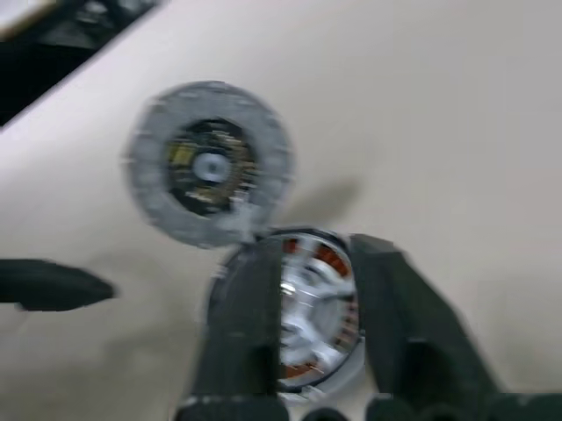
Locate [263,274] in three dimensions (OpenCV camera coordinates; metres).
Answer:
(-0.003, 0.014, 0.076)

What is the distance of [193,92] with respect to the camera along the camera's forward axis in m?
0.160

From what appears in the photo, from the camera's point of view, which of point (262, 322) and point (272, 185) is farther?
point (272, 185)

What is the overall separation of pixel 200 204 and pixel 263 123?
0.051 metres

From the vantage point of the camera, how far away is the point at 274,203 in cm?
17.1

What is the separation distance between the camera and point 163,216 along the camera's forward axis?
16.5cm

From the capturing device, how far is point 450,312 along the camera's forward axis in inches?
2.80

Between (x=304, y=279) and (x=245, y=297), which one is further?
(x=304, y=279)

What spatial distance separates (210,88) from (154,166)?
4.5 cm

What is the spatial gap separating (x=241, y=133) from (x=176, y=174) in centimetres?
3.7

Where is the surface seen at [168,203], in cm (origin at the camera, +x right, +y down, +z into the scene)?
(-5.3, -0.5, 16.5)

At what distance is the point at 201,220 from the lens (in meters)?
0.168

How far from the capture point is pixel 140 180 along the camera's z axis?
6.33 inches

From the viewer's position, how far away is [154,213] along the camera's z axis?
6.48 inches

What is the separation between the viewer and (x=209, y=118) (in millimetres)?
163

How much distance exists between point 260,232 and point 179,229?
0.040 metres

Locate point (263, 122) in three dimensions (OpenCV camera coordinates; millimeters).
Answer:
(-7, -44, 168)

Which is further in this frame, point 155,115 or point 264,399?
point 155,115

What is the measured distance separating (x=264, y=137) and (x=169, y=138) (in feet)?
0.149

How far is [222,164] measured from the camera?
168 mm
